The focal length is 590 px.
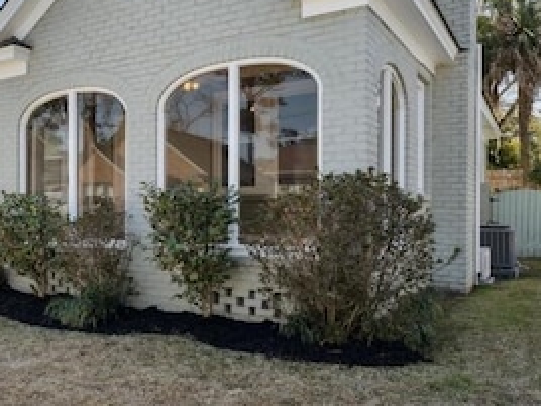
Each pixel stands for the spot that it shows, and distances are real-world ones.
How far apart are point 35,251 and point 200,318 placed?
2.65 metres

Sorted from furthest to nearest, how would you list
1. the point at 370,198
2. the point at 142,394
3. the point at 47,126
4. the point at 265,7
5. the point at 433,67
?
the point at 433,67, the point at 47,126, the point at 265,7, the point at 370,198, the point at 142,394

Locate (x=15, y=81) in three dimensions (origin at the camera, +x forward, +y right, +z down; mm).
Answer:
(8867, -4108, -1956)

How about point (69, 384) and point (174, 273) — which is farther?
point (174, 273)

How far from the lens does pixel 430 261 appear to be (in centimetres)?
656

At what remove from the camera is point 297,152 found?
24.1 ft

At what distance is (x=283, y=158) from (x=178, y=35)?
83.0 inches

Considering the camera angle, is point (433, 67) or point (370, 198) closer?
point (370, 198)

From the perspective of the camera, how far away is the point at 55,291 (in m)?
8.35

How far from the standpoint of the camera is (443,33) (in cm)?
894

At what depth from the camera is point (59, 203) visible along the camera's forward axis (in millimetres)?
8492

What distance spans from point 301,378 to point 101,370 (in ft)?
6.05

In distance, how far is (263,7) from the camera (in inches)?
281

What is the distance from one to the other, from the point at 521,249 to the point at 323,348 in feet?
44.3

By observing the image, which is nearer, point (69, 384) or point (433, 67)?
point (69, 384)

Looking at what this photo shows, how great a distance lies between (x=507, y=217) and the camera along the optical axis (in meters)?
17.9

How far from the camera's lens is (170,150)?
25.0 ft

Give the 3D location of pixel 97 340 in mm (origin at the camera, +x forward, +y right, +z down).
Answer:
(6465, -1986, 1576)

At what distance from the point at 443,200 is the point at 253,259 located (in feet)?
16.2

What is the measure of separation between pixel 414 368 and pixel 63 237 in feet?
14.9

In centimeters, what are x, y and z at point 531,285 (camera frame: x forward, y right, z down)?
(1197, 470, 154)

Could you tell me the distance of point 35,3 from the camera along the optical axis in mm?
8539

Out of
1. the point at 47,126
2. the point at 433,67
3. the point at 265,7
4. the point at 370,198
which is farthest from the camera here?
the point at 433,67
